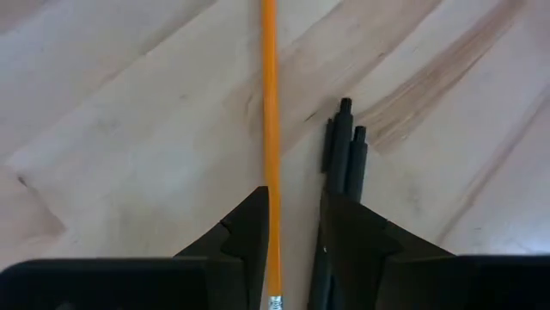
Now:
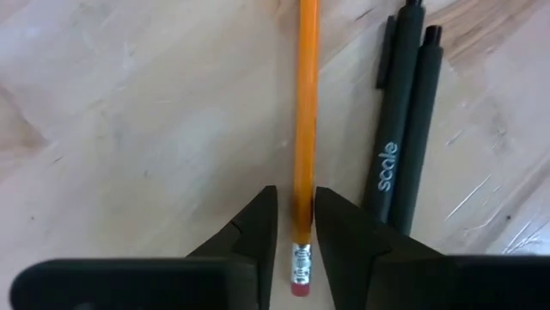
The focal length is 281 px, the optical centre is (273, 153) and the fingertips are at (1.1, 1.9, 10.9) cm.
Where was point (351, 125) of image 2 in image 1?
[303, 200]
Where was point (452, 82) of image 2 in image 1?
[378, 164]
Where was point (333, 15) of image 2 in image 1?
[289, 119]
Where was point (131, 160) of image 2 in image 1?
[134, 237]
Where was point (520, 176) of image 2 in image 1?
[434, 229]
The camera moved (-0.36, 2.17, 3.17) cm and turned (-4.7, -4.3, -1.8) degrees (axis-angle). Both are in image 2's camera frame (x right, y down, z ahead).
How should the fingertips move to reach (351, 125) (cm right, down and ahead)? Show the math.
Same point in image 1: (303, 200)
Lens distortion: small
Without the rotation = (303, 200) rotated by (4.7, 4.3, 1.8) degrees = (323, 178)
Shift in y = 178 - 125 = 53 px
Pixels from centre = 178 - 153 = 25 px
Depth = (focal length · move down - pixels from centre · move ahead) / shift = (281 · 2.17 - 25 · 3.17) / 53 = (609.77 - 79.25) / 53 = 530.52 / 53 = 10.0 cm
Right of the camera = (x - centre x) · depth / focal length = (351 - 273) · 10.0 / 281 = 2.8 cm
Down from the camera = (y - centre y) · depth / focal length = (125 - 153) · 10.0 / 281 = -1.0 cm
From the fingertips = (right, down, depth) - fingertips = (2.8, -1.0, 10.0) - (1.1, 1.9, 10.9) = (1.7, -2.9, -0.9) cm
Between the fingers? no
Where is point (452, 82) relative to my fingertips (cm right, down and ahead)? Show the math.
Same point in image 1: (378, 164)
Lens distortion: small
Without the rotation = (378, 164) rotated by (4.7, 4.3, 1.8) degrees = (403, 145)
Shift in y = 145 - 82 = 63 px
Pixels from centre = 145 - 153 = -8 px
Depth = (focal length · move down - pixels from centre · move ahead) / shift = (281 · 2.17 - (-8) · 3.17) / 63 = (609.77 - (-25.36)) / 63 = 635.13 / 63 = 10.1 cm
Right of the camera = (x - centre x) · depth / focal length = (452 - 273) · 10.1 / 281 = 6.4 cm
Down from the camera = (y - centre y) · depth / focal length = (82 - 153) · 10.1 / 281 = -2.6 cm
From the fingertips = (right, down, depth) - fingertips = (6.4, -2.6, 10.1) - (1.1, 1.9, 10.9) = (5.3, -4.5, -0.8) cm
Between the fingers? no
